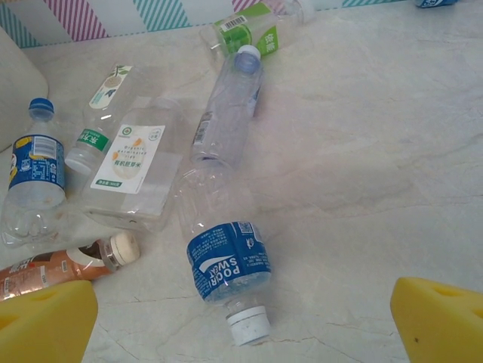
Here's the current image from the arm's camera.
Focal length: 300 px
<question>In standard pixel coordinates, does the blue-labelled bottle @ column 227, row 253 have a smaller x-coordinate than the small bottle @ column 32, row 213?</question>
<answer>No</answer>
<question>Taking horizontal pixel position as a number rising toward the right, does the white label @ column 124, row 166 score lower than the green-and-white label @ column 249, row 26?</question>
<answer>Yes</answer>
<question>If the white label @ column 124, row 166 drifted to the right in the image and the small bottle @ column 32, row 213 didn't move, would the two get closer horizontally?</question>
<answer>No</answer>
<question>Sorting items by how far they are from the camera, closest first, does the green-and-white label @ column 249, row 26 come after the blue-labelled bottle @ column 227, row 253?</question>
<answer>Yes</answer>
